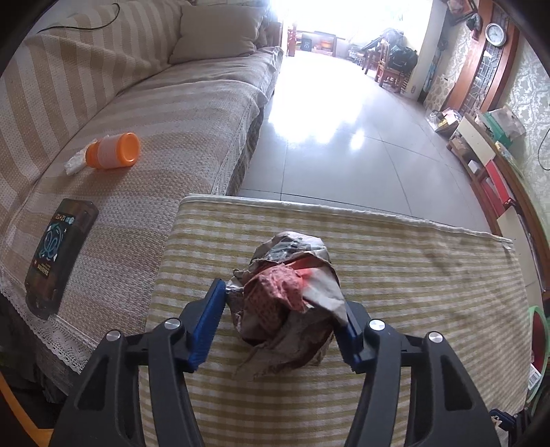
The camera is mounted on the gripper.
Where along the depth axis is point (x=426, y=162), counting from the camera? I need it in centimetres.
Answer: 109.0 centimeters
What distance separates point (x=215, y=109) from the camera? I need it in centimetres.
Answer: 40.8 centimeters
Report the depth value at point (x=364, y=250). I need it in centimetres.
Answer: 17.3 centimeters
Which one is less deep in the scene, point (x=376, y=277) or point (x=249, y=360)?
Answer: point (x=249, y=360)
